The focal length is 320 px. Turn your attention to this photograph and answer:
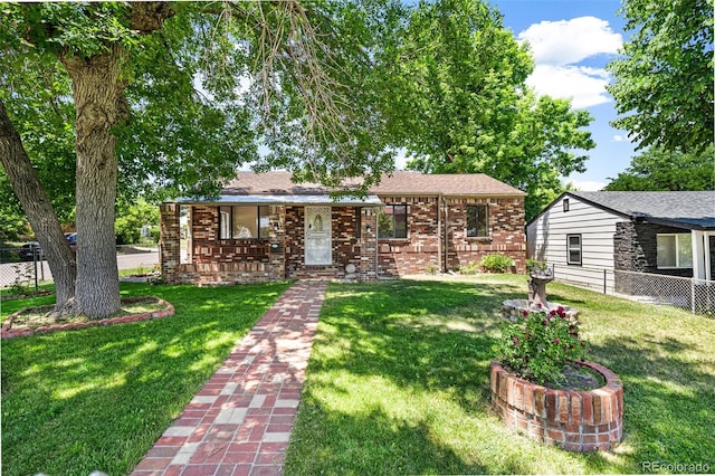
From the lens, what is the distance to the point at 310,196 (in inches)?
488

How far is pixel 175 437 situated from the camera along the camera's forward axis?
284cm

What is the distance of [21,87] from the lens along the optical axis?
8336 millimetres

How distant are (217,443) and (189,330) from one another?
3.46m

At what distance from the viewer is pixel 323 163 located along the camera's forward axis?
8344mm

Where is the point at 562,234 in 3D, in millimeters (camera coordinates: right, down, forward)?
(8746, -167, 13680)

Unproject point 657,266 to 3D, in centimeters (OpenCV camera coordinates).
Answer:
(1009, 96, 1079)

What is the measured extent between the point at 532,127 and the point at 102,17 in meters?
21.8

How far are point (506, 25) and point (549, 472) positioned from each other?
8189 mm

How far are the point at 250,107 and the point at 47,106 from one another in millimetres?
6529

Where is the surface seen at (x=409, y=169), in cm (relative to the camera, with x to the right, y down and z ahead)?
(411, -544, 2539)

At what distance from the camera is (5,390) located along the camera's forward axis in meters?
3.68

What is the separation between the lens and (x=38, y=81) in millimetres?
8867

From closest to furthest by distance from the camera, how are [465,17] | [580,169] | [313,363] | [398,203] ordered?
1. [313,363]
2. [465,17]
3. [398,203]
4. [580,169]

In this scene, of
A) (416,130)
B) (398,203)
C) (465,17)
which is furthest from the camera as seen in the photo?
(398,203)

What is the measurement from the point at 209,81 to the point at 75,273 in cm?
510

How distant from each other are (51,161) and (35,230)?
389 cm

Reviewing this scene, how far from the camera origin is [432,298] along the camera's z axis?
8414 millimetres

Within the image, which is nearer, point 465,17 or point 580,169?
point 465,17

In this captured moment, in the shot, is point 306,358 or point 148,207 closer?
point 306,358

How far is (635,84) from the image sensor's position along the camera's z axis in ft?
22.6

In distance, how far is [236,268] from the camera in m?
11.4
